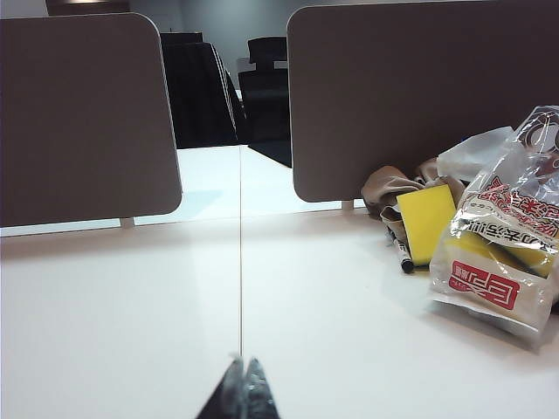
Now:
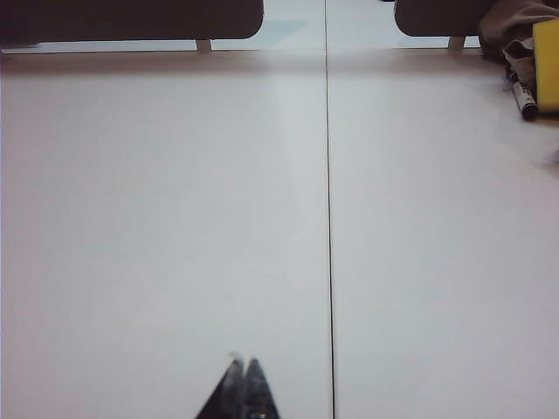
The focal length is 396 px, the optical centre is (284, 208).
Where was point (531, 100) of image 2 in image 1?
[407, 256]
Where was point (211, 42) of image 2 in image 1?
[135, 219]
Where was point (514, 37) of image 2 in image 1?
[387, 204]
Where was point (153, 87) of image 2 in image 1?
[74, 268]
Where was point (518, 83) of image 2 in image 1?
[396, 240]
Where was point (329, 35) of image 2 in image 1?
[243, 203]
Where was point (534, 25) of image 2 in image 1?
[397, 197]
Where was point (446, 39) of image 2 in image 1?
[338, 203]
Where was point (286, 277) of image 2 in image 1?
out of view
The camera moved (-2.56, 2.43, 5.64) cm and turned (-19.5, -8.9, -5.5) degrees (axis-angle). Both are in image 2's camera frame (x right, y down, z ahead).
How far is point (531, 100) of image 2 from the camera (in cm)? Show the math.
Same point in image 1: (407, 256)
Lens distortion: small
Without the rotation = (407, 256) rotated by (19.5, 8.9, 5.5) degrees = (482, 134)
Parallax in x = 482 - 531 = -49 px
Pixels from centre = 482 - 284 = 198 px
Depth = (focal length · move right - pixels from centre · move ahead) / parallax = (396 · (-2.56) - 198 · 5.64) / (-49) = (-1013.76 - 1116.72) / (-49) = -2130.48 / (-49) = 43.5 cm
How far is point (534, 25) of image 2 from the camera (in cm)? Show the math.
Same point in image 1: (397, 197)
Lens distortion: small
Without the rotation = (397, 197) rotated by (19.5, 8.9, 5.5) degrees = (486, 66)
Parallax in x = 486 - 534 = -48 px
Pixels from centre = 486 - 284 = 202 px
Depth = (focal length · move right - pixels from centre · move ahead) / parallax = (396 · (-2.56) - 202 · 5.64) / (-48) = (-1013.76 - 1139.28) / (-48) = -2153.04 / (-48) = 44.9 cm
